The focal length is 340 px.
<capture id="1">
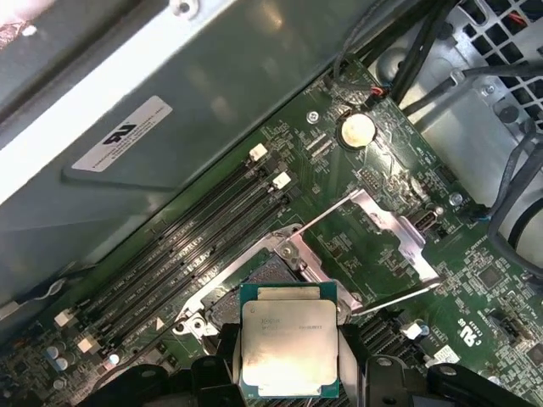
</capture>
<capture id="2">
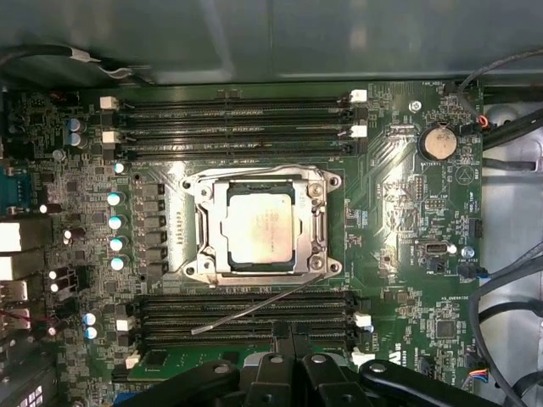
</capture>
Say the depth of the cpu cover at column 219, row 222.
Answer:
Around 21.2 cm
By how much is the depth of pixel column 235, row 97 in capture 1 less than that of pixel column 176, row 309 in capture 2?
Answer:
8.6 cm
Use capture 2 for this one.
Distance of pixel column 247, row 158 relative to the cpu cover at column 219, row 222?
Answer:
Around 4.4 cm
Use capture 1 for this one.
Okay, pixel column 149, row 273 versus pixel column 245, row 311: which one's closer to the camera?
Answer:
Pixel column 245, row 311
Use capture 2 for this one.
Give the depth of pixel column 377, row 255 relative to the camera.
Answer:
Around 21.9 cm
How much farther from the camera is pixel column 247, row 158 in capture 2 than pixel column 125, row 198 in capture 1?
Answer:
6.8 cm
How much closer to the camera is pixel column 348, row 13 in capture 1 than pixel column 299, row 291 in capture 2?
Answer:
7.4 cm
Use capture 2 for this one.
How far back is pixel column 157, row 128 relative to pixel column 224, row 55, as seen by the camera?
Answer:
Around 3.8 cm
